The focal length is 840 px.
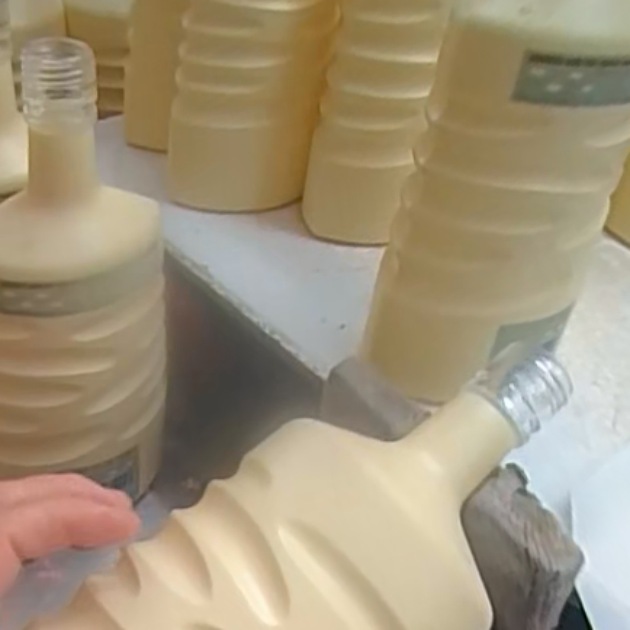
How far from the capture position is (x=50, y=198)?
361mm

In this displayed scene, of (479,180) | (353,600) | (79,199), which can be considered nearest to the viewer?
(353,600)

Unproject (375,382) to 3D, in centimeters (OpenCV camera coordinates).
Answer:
(2.4, 2.7, 35.3)

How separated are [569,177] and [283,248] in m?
0.188

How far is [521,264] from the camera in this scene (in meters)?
0.348

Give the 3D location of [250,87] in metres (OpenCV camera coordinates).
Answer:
(-0.035, -0.123, 0.446)

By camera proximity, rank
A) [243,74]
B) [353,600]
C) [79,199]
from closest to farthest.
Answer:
[353,600] < [79,199] < [243,74]

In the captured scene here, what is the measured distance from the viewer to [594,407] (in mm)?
410

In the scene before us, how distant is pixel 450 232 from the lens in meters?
0.342

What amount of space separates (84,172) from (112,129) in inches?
9.36

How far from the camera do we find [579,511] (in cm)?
35.2

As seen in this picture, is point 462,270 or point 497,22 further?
point 462,270

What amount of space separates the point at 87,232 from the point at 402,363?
0.151 m

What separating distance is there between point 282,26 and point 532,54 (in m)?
0.176

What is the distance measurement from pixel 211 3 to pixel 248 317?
0.159 meters

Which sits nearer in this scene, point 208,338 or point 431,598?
point 431,598

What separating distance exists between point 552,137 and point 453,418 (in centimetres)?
11.1

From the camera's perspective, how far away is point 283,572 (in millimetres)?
276

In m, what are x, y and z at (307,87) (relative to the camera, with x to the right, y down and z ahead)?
(-0.005, -0.126, 0.462)

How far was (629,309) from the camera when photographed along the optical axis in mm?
482

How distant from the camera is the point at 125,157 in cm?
54.3

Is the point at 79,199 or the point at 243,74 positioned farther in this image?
the point at 243,74

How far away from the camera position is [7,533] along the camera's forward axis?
26.5cm
